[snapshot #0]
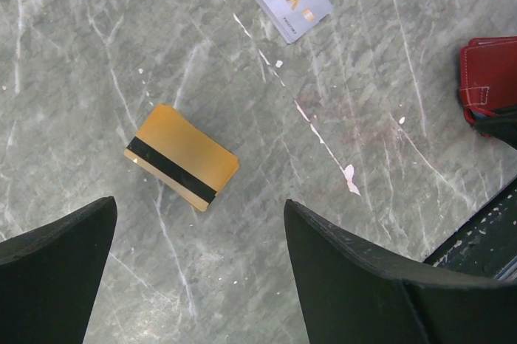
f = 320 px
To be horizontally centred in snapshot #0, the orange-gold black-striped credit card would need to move right.
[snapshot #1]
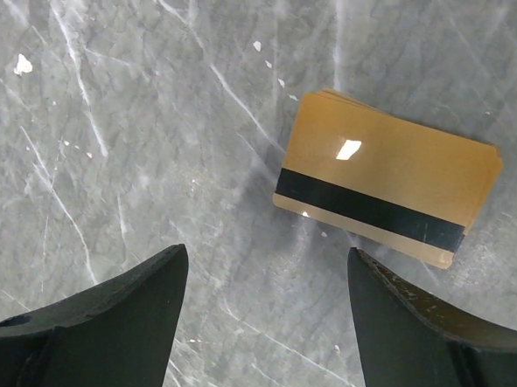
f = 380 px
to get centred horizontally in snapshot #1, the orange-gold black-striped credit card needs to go left.
